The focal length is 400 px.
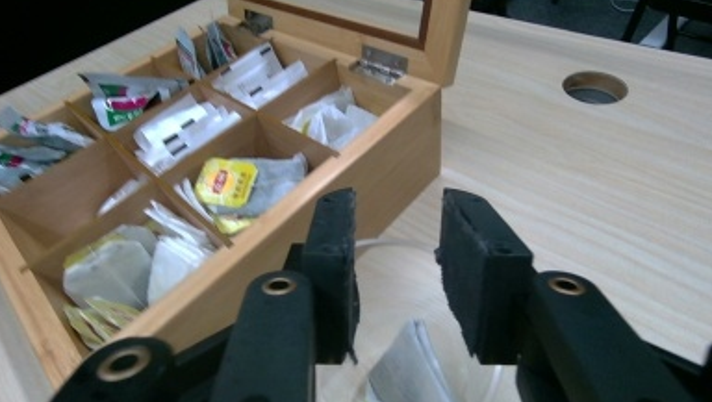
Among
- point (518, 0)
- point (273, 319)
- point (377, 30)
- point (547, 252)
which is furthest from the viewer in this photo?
point (518, 0)

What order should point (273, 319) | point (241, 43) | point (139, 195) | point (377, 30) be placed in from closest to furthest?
point (273, 319), point (139, 195), point (377, 30), point (241, 43)

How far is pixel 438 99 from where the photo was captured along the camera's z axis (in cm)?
24.2

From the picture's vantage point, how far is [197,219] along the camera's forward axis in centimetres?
19.9

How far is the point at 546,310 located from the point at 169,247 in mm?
184

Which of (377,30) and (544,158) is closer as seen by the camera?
(377,30)

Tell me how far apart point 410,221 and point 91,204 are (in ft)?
0.689

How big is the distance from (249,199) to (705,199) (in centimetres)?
28.0

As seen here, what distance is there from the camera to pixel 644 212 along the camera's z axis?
247 mm

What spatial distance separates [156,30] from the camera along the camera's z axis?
1.785 ft

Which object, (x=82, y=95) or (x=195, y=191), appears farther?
(x=82, y=95)

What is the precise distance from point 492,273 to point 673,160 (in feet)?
0.927

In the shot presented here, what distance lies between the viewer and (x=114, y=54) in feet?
1.677

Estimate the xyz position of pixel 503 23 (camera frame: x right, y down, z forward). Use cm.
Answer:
(16.1, -19.4, 43.1)

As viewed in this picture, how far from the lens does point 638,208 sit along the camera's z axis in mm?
250

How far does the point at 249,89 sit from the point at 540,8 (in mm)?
1851

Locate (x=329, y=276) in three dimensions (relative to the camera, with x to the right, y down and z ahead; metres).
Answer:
(-0.005, 0.014, 0.075)

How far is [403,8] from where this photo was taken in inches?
9.92

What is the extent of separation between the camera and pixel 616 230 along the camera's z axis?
241 millimetres

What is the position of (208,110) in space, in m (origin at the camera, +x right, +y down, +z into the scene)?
(-0.103, -0.064, 0.283)

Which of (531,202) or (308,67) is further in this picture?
(308,67)

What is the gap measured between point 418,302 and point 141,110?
231 millimetres

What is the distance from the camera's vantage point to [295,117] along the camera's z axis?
264 mm
